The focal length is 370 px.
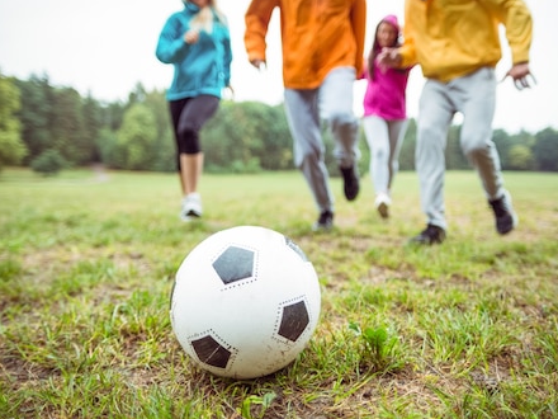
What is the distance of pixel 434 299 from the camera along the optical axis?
6.87 feet

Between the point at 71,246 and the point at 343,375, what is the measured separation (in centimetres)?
335

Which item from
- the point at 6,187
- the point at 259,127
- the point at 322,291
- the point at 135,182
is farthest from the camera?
the point at 259,127

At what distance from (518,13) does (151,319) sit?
3550mm

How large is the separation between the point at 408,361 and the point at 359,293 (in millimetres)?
670

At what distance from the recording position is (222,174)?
4190cm

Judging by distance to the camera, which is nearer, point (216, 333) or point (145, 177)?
point (216, 333)

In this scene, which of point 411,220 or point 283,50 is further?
point 411,220

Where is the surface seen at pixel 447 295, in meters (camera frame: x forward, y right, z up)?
(2.12, 0.97, -0.49)

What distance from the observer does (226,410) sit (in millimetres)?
1297

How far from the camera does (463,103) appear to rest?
3355 millimetres

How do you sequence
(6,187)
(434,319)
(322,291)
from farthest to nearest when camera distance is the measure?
(6,187) → (322,291) → (434,319)

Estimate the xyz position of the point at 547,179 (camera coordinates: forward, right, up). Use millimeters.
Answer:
(25820, 19249, 2155)

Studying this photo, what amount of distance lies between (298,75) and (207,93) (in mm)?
1341

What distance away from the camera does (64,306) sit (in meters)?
2.21

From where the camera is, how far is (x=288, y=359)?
141 cm

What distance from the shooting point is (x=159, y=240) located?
3.92 meters

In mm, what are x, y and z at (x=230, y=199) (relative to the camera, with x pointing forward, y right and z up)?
(10016, -1289, 271)

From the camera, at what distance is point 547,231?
14.9 feet

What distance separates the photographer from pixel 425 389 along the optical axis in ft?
4.41

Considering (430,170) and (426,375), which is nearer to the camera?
(426,375)

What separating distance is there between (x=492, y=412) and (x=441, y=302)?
886mm

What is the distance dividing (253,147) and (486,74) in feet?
150
